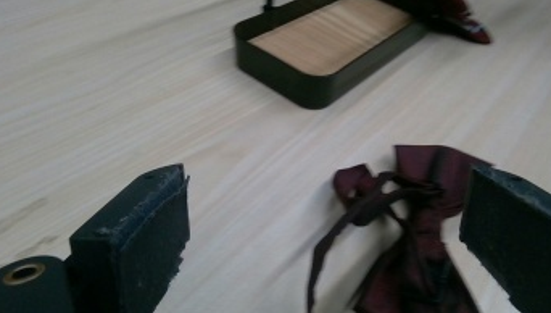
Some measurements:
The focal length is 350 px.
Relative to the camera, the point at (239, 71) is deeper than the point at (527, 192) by 22cm.
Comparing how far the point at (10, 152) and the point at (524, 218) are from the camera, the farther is the point at (10, 152).
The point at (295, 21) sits 34cm from the camera.
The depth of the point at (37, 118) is 24cm.
